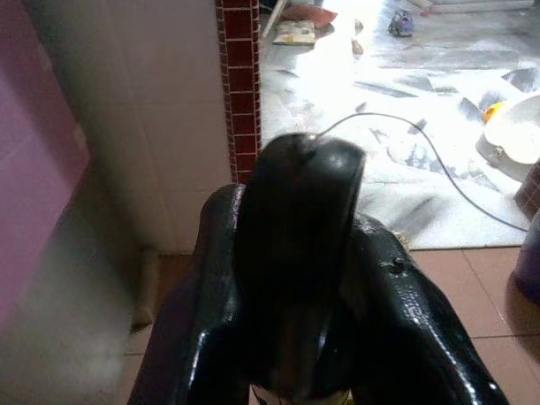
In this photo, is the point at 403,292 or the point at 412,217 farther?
the point at 412,217

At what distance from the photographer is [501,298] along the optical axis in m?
0.973

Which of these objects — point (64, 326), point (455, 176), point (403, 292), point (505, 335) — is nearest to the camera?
point (403, 292)

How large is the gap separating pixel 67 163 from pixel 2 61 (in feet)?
0.608

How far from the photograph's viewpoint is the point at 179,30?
643 millimetres

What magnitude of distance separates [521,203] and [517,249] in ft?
0.677

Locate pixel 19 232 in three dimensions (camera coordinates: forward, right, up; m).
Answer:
(0.477, -0.334, -0.039)

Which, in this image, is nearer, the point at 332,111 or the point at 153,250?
the point at 153,250

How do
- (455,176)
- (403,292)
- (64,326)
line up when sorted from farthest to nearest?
(455,176) → (64,326) → (403,292)

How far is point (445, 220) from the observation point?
1.166 m

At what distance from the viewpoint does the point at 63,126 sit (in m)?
0.601

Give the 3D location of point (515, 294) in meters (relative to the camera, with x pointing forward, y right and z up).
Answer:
(0.984, 0.669, -0.249)

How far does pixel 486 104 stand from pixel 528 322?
1136mm

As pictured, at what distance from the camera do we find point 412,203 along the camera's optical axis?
121.8 cm

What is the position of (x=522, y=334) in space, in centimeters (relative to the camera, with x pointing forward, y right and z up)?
(90.5, 63.2, -33.0)

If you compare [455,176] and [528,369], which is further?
[455,176]

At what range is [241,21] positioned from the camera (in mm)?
634

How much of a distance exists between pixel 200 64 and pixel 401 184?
2.869 ft

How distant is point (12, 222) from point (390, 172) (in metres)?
1.174

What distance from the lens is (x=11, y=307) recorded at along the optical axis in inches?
17.82

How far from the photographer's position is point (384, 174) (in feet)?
4.348

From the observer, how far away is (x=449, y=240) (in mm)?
1108

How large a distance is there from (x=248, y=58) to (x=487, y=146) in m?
1.124
